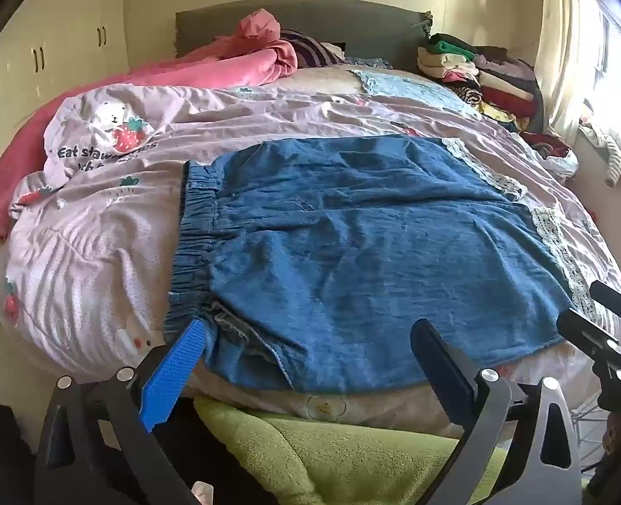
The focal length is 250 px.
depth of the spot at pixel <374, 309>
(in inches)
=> 7.5in
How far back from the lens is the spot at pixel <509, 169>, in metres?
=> 0.364m
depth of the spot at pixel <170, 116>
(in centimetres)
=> 42.7cm
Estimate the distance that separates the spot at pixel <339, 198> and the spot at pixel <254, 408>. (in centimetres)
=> 21.3cm
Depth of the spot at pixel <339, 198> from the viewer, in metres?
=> 0.260m
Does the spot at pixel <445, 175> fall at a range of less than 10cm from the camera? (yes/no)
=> no
